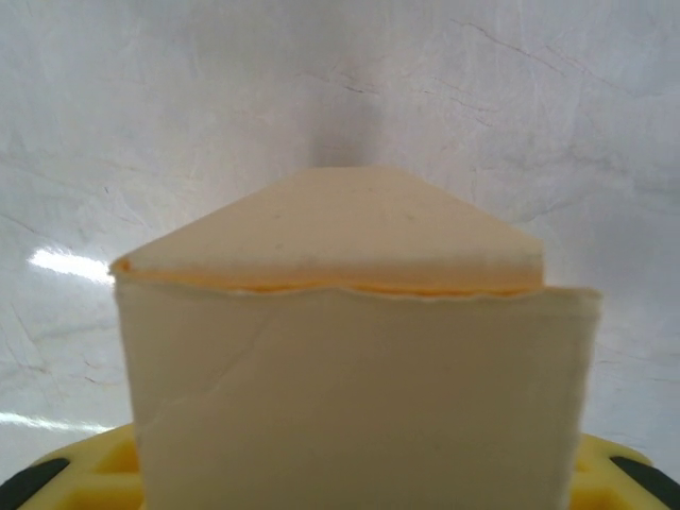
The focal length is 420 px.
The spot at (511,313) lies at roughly 0.046 m from the camera.
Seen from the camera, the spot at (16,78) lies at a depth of 0.151 m.
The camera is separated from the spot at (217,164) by 0.184 m.
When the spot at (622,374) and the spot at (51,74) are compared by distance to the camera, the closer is the spot at (51,74).
